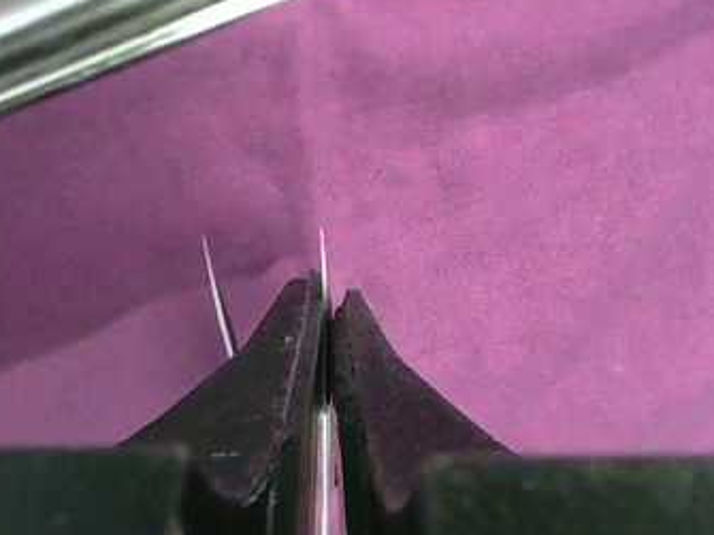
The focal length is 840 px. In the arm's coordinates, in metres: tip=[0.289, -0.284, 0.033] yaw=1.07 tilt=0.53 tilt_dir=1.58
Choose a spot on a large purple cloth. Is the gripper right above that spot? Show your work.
Large purple cloth: pixel (661, 156)
Where the gripper would land: (295, 253)
Error right in the picture ≈ 0.092 m
Error up in the picture ≈ -0.004 m
Picture right, in the arm's axes = (cos(yaw), sin(yaw)) = (cos(1.07), sin(1.07)) = (0.480, 0.877)
Picture up, in the arm's axes = (-sin(yaw), cos(yaw)) = (-0.877, 0.480)
Move = error right · picture right + error up · picture up = 0.092 · (0.480, 0.877) + (-0.004) · (-0.877, 0.480) = (0.048, 0.079) m
Target = tip + move = (0.289, -0.284) + (0.048, 0.079) = (0.337, -0.205) m
Distance to move = √(0.048² + 0.079²) = 0.092 m
Lined up (within 0.02 m)? 0.092 ≥ 0.02, so no
